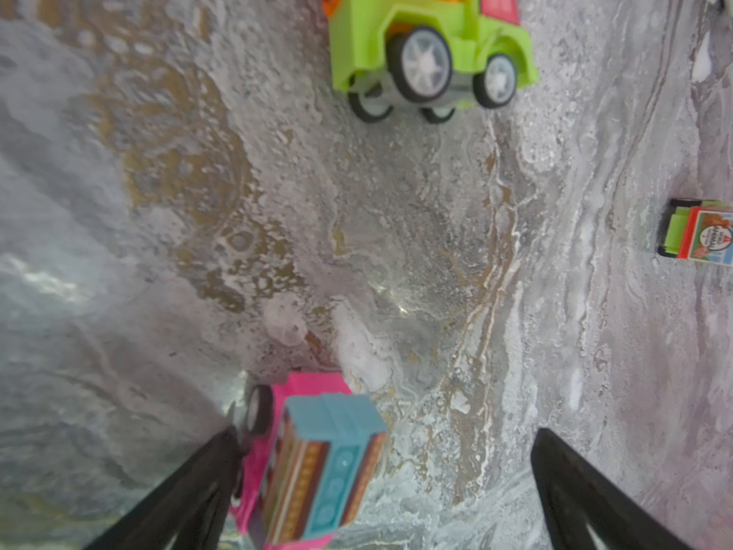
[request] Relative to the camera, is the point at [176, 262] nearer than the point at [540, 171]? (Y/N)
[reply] Y
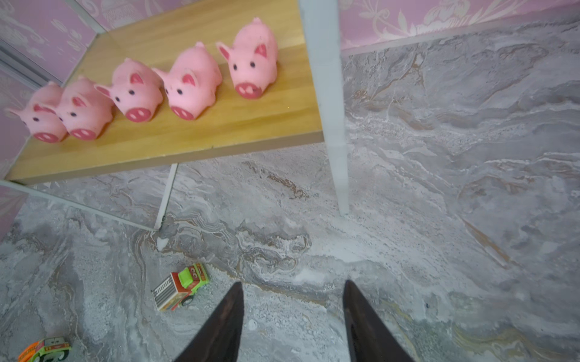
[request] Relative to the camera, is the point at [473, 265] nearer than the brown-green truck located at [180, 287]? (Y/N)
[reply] Y
